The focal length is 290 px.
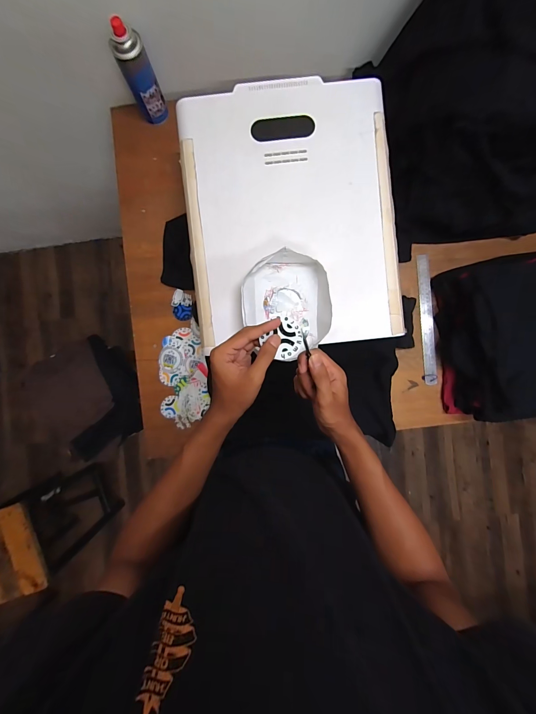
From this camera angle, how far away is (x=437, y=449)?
1.528 m

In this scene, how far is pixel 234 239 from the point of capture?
56.9 centimetres

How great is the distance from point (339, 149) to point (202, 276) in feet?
1.181

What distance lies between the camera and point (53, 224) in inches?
57.40

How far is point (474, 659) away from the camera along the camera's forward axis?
22.5cm

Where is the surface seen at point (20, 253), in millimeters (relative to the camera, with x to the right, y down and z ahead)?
(-1340, -560, 1571)

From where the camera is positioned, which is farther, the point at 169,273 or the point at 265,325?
the point at 169,273

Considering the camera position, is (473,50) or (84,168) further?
(84,168)

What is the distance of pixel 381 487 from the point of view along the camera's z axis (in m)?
0.408

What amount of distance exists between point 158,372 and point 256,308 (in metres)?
0.338

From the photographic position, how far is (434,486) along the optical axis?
5.017 ft

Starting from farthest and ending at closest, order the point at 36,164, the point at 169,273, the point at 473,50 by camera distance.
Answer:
the point at 36,164 → the point at 169,273 → the point at 473,50

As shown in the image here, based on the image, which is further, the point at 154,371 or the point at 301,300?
the point at 154,371

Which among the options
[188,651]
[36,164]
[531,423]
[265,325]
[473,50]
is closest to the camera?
[188,651]

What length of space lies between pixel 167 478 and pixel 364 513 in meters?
0.280

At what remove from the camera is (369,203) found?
56.3cm

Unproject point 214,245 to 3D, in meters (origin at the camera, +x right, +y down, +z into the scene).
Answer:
(-0.104, -0.219, 0.568)

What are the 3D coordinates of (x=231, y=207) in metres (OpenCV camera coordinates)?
(-0.072, -0.295, 0.570)

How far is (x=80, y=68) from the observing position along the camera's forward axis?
120.3cm

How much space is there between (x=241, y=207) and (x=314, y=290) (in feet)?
0.719

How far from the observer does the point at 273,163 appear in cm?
56.8

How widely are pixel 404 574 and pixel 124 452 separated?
4.550 ft

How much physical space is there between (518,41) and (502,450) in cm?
168.3
